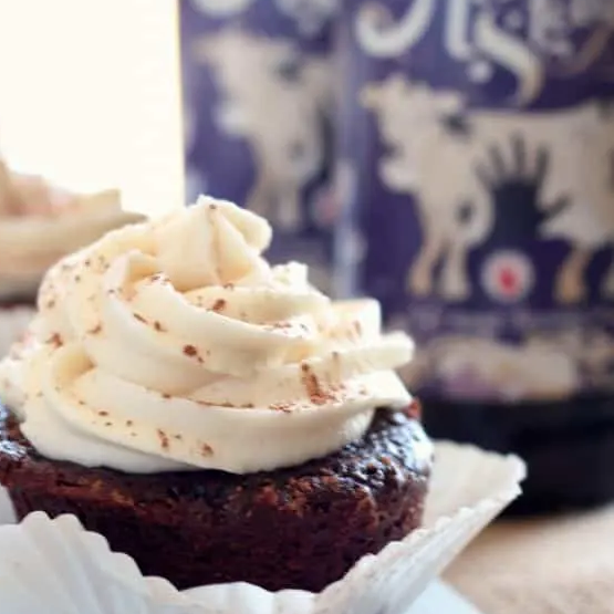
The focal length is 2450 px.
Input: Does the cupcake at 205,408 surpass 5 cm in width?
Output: Yes.
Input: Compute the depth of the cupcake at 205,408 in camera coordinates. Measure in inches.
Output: 13.2 in.
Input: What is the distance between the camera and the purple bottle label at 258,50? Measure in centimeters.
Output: 46.8 cm.
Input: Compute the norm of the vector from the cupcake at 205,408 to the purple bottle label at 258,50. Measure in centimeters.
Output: 14.7 cm.
